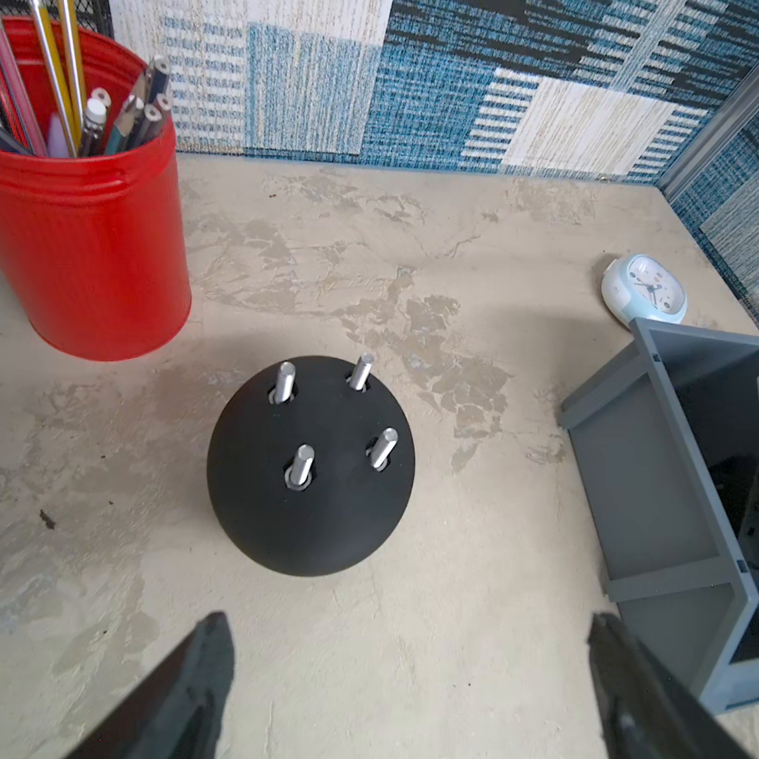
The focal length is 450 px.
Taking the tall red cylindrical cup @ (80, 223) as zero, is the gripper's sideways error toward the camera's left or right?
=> right
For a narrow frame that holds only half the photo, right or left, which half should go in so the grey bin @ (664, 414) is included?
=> right
